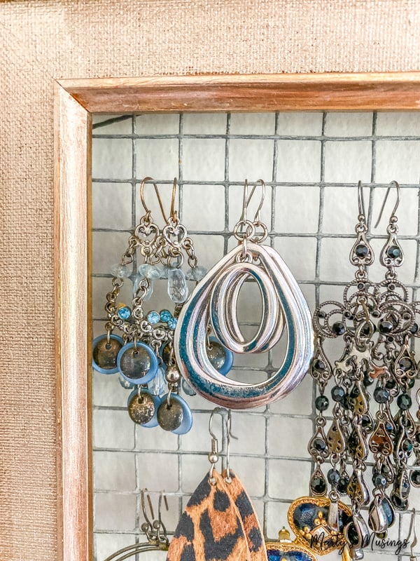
What's the depth of the silver hook earring wire seen at (228, 446) in this frame, in mm?
=> The distance from the camera to the silver hook earring wire seen at (228, 446) is 217 millimetres.
Estimate depth: the hanging earring seen at (152, 322). Measure in mm.
=> The hanging earring seen at (152, 322) has a depth from the camera of 210 millimetres.
Please tell me the depth of the clear glass bead seen at (177, 285) as seen from the camera. Measure in mm.
=> The clear glass bead seen at (177, 285) appears at a camera distance of 207 millimetres.
How far away does the round metal disc charm seen at (137, 362) sit from the point where this was shot, in mm?
=> From where the picture was taken, the round metal disc charm seen at (137, 362) is about 209 millimetres away.
What depth does the camera see the silver nested hoop earring seen at (227, 322) at, in mm?
=> The silver nested hoop earring seen at (227, 322) lies at roughly 205 millimetres from the camera.
What's the camera depth reading for pixel (307, 135), in mm?
=> In this image, the depth of pixel (307, 135) is roughly 208 millimetres.
what is distance of pixel (392, 314) to the camera
Measure in mm.
=> The depth of pixel (392, 314) is 202 millimetres.
